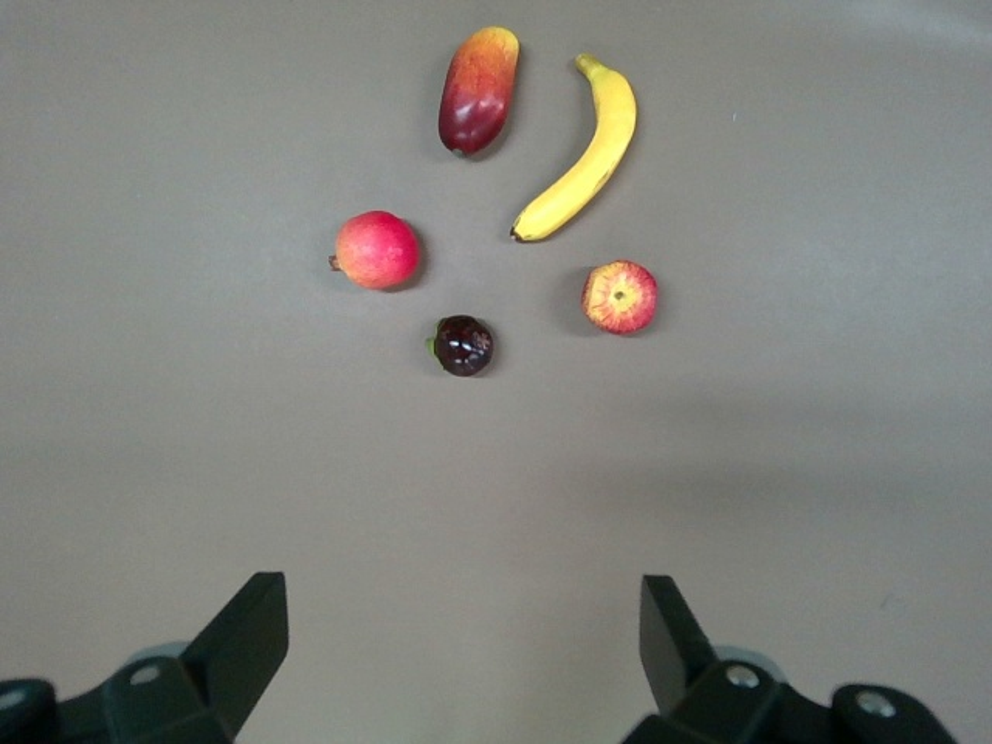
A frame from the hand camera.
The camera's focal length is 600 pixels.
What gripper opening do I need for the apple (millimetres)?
70mm

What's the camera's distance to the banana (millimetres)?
570mm

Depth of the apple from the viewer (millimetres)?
556mm

